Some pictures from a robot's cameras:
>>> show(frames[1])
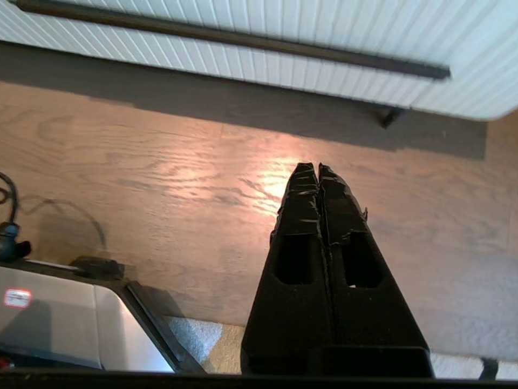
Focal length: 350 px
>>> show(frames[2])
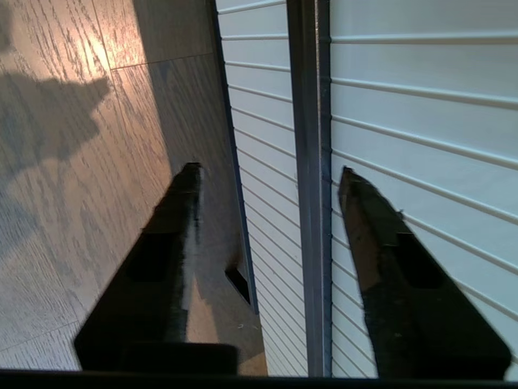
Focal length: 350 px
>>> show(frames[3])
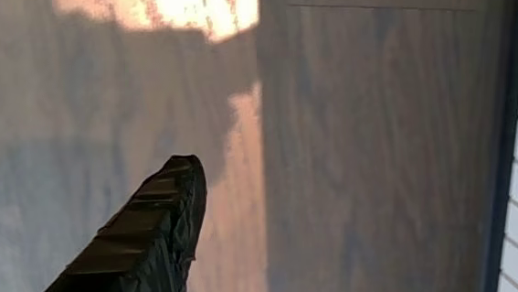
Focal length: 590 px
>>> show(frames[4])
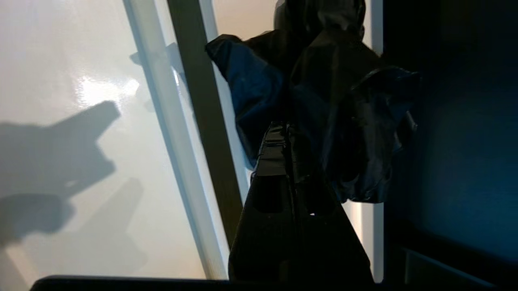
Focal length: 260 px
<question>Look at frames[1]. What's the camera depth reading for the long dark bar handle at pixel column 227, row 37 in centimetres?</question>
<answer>48 cm</answer>
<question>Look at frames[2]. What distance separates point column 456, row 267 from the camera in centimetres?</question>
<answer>17 cm</answer>
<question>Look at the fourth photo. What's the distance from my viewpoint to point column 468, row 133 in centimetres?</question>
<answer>40 cm</answer>
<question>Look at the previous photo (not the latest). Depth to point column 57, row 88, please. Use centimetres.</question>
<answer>35 cm</answer>
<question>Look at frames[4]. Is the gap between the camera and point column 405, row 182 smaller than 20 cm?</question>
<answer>no</answer>
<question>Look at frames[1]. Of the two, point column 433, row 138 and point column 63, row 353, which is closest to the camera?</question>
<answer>point column 63, row 353</answer>
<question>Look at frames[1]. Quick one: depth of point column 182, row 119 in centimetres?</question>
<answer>74 cm</answer>
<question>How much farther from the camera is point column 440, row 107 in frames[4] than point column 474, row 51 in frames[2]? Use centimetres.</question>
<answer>28 cm</answer>
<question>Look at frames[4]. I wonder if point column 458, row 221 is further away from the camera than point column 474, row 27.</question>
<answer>yes</answer>
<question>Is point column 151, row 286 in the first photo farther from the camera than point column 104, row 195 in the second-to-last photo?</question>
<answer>yes</answer>
